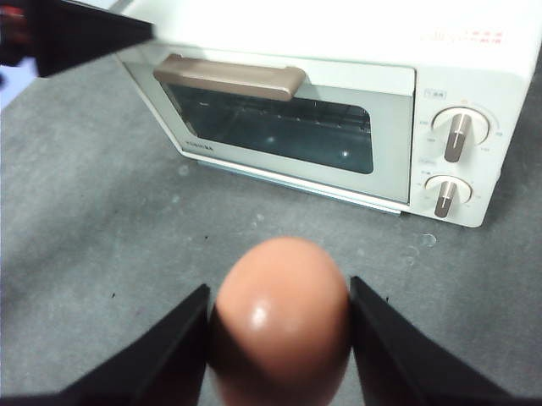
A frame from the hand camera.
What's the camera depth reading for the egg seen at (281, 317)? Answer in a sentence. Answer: The z-distance from the camera to the egg seen at (281, 317) is 9.7 cm.
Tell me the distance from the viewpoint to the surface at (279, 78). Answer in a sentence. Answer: Seen from the camera, the surface at (279, 78) lies at a depth of 28.6 cm.
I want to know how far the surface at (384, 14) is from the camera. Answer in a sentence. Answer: The camera sees the surface at (384, 14) at a depth of 27.2 cm.
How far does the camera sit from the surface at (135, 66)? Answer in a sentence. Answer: The surface at (135, 66) appears at a camera distance of 38.4 cm.
